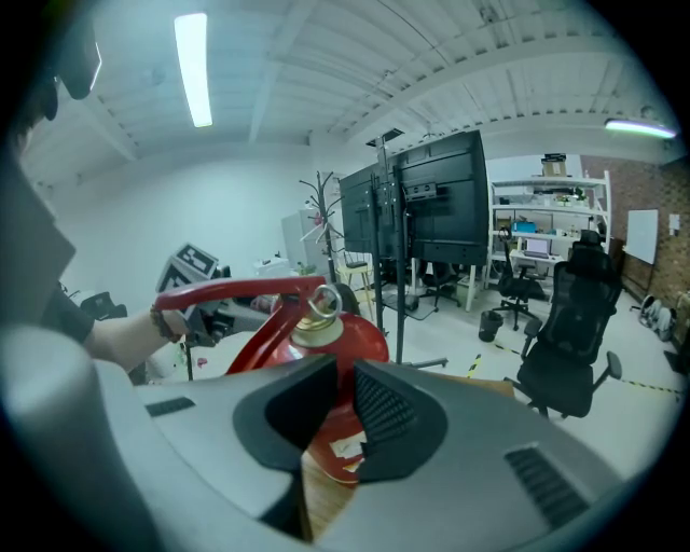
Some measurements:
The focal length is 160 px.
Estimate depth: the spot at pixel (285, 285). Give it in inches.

3.9

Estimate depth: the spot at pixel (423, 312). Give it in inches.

41.7

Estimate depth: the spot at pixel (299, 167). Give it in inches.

87.4

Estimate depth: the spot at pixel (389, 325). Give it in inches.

76.1

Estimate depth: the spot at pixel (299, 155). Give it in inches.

86.0

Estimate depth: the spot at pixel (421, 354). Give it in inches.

55.0

